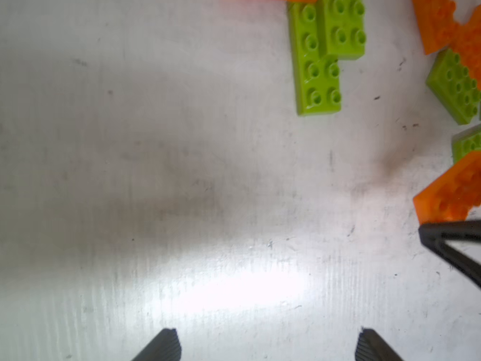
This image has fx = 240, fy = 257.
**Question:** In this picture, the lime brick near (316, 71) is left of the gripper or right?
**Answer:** right

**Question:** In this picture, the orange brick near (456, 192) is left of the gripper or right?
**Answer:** right

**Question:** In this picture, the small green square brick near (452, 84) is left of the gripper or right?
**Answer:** right

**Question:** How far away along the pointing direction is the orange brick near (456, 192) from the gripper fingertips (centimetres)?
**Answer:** 10.0 cm

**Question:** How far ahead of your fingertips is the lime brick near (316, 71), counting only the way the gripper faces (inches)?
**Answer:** 4.6 in

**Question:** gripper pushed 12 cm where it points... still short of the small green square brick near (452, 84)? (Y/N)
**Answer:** Y

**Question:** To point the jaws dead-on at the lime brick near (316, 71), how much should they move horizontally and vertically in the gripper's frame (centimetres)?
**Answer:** 3.2 cm right and 9.1 cm up

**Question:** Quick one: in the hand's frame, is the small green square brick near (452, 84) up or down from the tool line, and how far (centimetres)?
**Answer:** 8.2 cm up

